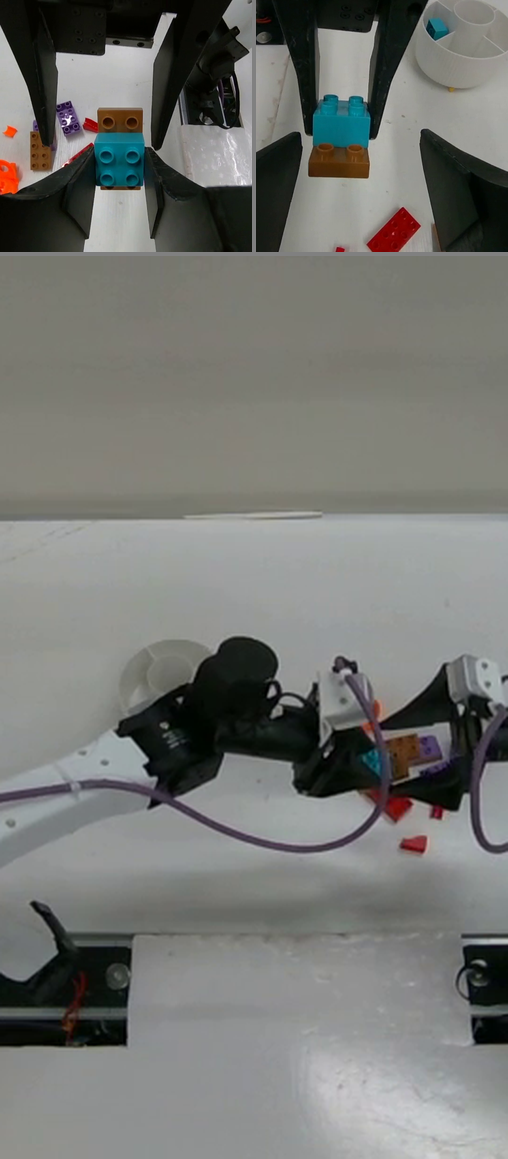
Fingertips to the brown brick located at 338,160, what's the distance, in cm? 2.6
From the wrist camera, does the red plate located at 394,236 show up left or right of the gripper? right
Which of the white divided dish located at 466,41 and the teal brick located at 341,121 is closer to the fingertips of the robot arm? teal brick
